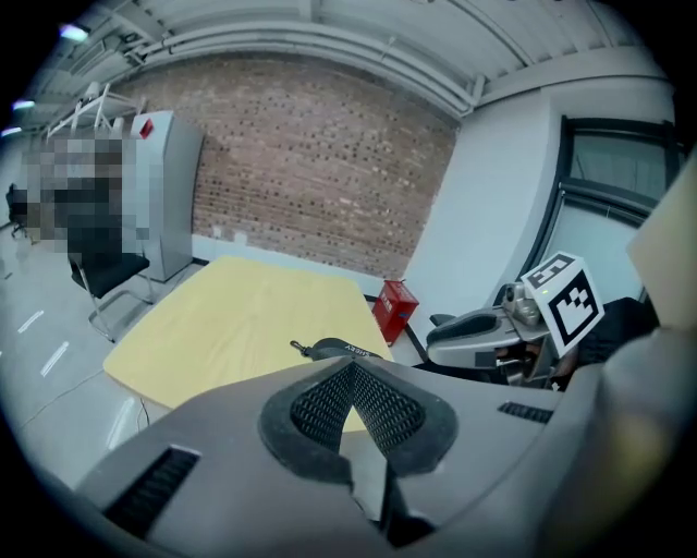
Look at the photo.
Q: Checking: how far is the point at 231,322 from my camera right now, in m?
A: approx. 0.31 m
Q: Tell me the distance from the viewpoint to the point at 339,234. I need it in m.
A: approx. 1.74 m
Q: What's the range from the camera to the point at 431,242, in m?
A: approx. 1.69 m
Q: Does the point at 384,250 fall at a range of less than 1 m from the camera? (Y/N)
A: N
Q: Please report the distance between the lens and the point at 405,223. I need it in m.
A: approx. 1.79 m
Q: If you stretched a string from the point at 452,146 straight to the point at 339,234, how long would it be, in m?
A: approx. 1.71 m
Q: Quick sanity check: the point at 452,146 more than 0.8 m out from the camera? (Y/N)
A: Y
